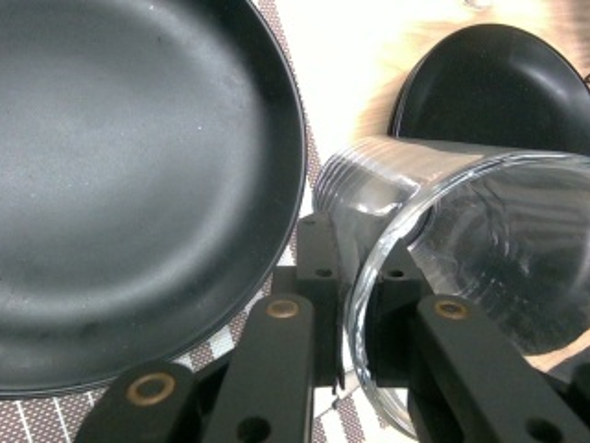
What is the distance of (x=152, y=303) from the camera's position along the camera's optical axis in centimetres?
18.4

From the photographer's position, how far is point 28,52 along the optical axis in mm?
178

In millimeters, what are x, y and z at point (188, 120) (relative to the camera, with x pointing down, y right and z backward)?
(-51, -53, -202)

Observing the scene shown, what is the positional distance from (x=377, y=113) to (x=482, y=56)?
82 mm

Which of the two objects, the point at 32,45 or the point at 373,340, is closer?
the point at 373,340

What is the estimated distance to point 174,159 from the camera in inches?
7.82

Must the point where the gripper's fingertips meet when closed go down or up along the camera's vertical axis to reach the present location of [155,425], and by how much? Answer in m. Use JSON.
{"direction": "down", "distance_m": 0.019}

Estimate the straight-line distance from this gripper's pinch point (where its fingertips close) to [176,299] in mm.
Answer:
103

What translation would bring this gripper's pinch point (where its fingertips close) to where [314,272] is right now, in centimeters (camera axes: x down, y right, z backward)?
(0.3, -0.8, 2.8)

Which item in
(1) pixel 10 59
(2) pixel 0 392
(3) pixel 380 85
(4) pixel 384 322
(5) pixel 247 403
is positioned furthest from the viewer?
(3) pixel 380 85

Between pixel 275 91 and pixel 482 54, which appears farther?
pixel 482 54

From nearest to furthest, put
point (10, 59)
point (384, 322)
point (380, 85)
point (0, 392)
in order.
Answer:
point (384, 322) < point (0, 392) < point (10, 59) < point (380, 85)

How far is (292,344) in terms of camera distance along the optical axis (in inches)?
2.57

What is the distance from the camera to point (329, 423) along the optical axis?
0.227 m

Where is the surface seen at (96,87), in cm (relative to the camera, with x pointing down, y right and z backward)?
(-6.3, -9.3, -18.8)

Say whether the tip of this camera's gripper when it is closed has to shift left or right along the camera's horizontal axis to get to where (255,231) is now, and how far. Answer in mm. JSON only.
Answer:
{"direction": "left", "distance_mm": 31}

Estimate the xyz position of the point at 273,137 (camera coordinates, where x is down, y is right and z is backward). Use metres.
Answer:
(-0.044, -0.011, -0.208)

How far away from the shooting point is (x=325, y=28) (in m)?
0.248

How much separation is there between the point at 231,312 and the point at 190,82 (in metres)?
0.117

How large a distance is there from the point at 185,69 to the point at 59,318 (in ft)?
0.427

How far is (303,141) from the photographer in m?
0.204

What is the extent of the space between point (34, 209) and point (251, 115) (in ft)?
0.359

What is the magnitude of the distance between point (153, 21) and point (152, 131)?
55mm

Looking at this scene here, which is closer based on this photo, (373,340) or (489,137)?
(373,340)

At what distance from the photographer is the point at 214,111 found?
207 millimetres

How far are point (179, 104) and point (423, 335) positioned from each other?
17.2 cm

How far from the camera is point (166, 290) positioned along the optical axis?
0.615 ft
